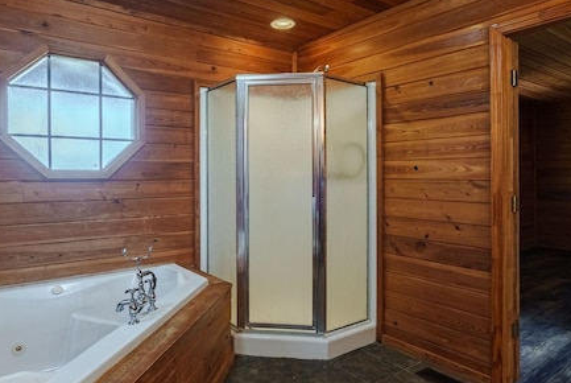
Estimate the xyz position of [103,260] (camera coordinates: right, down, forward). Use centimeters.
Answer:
(-118, 44, 248)

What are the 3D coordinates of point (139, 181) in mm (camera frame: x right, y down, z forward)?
(-1001, -70, 2615)

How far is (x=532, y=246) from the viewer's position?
6.36m

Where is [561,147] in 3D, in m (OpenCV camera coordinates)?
(4.24, -0.69, 6.17)

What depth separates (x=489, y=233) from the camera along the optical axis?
2.16 meters

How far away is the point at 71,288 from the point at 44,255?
273 mm

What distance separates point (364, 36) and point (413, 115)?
0.72m

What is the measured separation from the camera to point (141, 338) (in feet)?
4.91

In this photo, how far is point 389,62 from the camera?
2625 millimetres

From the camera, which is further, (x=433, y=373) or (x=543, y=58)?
(x=543, y=58)

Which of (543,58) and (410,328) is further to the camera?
(543,58)

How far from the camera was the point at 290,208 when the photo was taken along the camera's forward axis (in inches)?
103

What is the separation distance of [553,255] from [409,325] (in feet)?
14.3

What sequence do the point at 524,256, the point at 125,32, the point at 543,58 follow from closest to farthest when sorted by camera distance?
the point at 125,32
the point at 543,58
the point at 524,256

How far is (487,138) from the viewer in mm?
2147

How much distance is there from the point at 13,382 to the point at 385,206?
2194mm

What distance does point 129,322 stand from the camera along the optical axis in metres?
1.66

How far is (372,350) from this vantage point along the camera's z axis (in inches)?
104

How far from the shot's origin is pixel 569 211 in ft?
20.2

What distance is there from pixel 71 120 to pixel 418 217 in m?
2.28

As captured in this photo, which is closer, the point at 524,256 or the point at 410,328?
the point at 410,328

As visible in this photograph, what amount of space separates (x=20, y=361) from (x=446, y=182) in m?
2.51

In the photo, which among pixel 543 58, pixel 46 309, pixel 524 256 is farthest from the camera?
pixel 524 256
